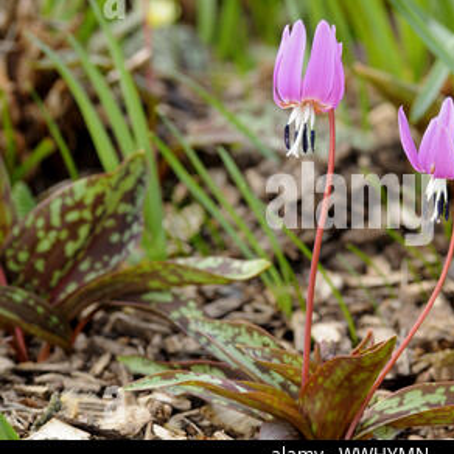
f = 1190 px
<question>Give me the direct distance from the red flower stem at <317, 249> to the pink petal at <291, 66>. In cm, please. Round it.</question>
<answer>7 centimetres</answer>
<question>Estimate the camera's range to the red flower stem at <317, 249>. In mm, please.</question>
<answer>465 millimetres</answer>
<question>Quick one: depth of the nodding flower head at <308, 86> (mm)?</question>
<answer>440 millimetres</answer>
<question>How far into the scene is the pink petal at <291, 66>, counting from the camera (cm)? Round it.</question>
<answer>44 centimetres</answer>
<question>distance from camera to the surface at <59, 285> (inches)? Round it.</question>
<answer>23 inches</answer>
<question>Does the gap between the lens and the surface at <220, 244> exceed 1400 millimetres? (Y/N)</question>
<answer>N</answer>
